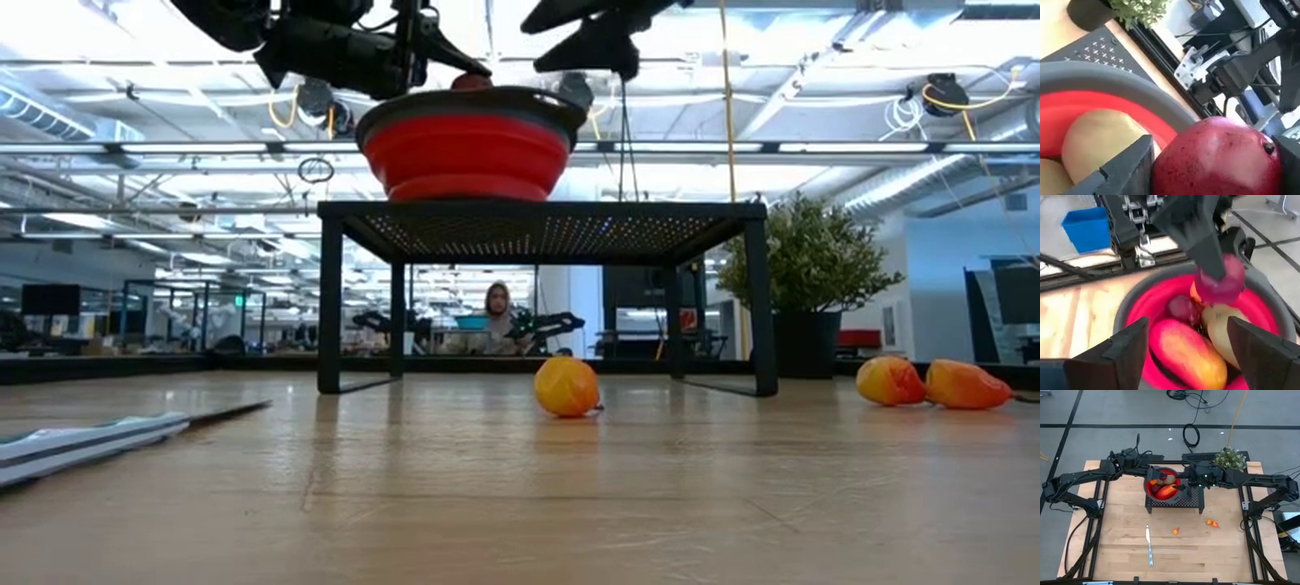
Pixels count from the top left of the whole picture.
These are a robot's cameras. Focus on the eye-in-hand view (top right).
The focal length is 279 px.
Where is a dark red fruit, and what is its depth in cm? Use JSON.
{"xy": [1218, 179], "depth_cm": 8.4}
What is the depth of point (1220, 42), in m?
1.013
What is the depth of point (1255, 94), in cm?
107.5
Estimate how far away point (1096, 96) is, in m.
0.171
